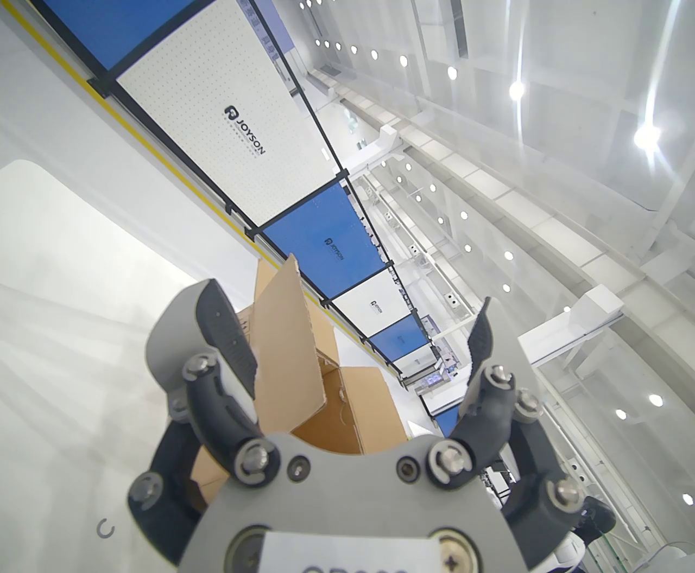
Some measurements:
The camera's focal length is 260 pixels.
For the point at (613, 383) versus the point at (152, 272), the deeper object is the point at (613, 383).
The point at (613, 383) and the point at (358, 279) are 8.8 m apart.
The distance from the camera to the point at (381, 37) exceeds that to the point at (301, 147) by 6.4 m.
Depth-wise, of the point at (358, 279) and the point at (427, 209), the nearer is the point at (358, 279).
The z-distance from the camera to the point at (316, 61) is 10.1 m.
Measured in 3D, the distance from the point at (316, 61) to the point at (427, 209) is 7.6 m.
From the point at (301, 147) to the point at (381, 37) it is 10.0 m.
